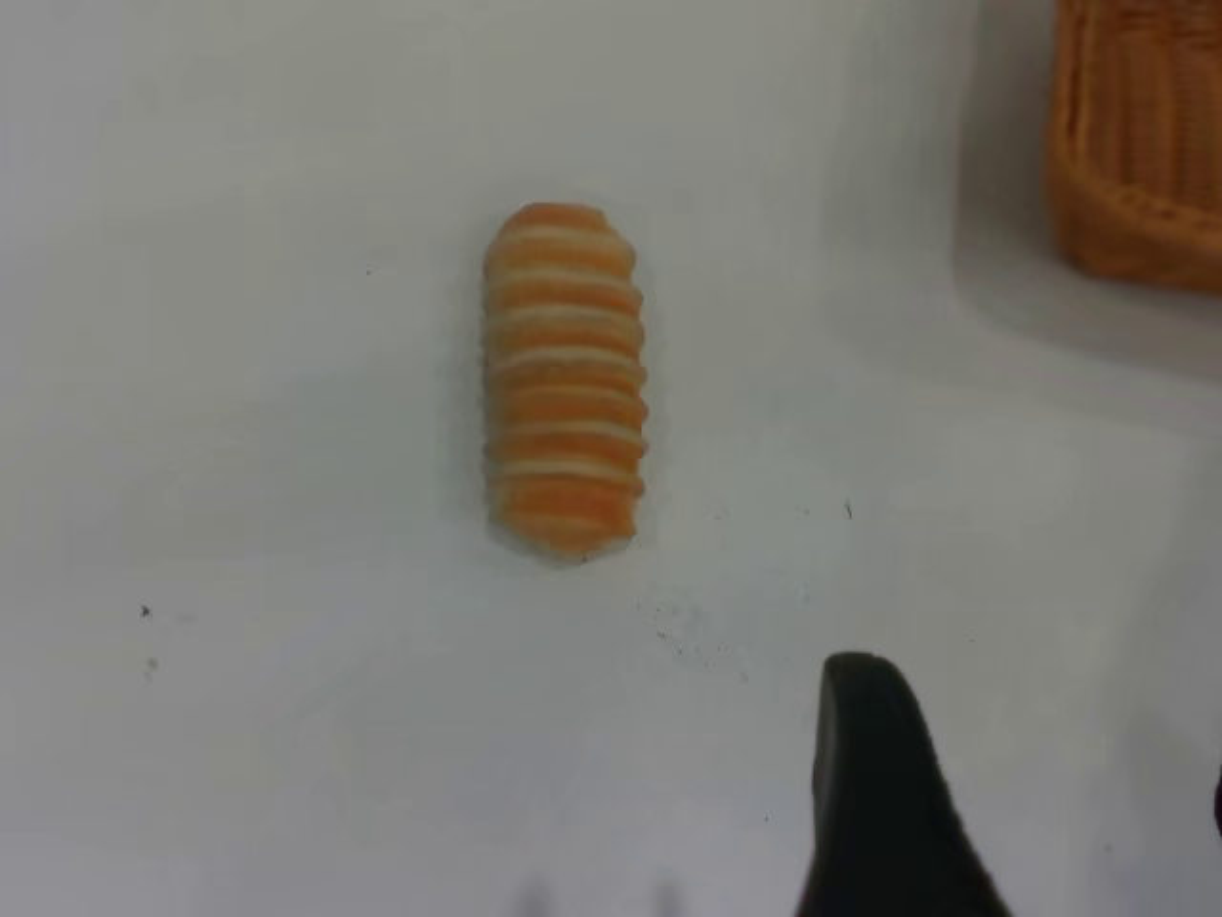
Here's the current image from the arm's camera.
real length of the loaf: 13.7 cm.
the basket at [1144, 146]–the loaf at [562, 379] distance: 28.3 cm.
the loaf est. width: 5.9 cm.
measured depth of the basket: 50.6 cm.
